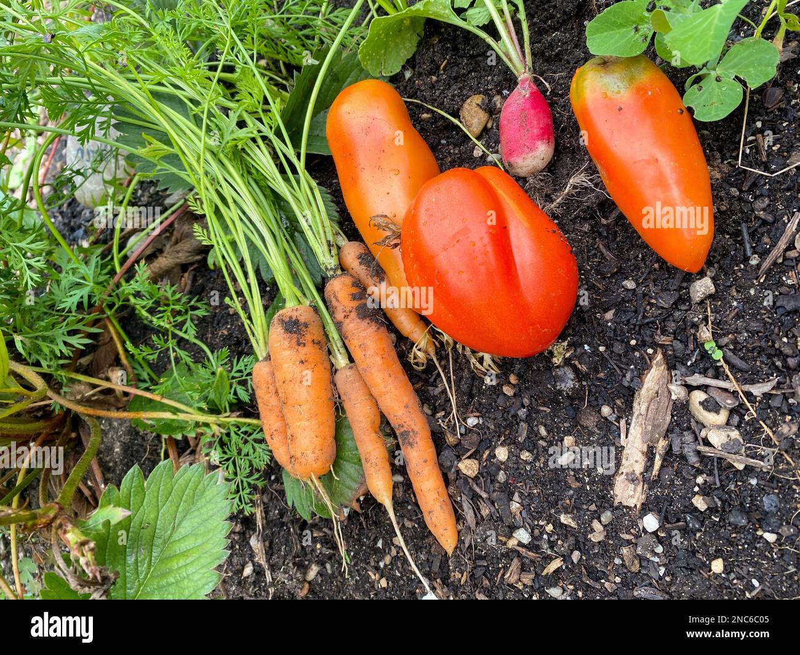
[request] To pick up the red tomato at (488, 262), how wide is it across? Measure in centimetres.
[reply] I'd put it at 7.8 centimetres.
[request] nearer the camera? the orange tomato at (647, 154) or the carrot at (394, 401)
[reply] Pretty sure it's the orange tomato.
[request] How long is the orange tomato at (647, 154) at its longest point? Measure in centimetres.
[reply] Somewhere around 9.0 centimetres.
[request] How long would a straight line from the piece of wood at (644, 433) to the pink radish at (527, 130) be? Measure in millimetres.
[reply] Estimated: 133 millimetres.
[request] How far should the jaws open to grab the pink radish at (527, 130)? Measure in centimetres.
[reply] Around 2.2 centimetres, I'd say.
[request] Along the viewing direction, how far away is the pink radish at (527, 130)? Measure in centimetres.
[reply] Looks like 33.4 centimetres.
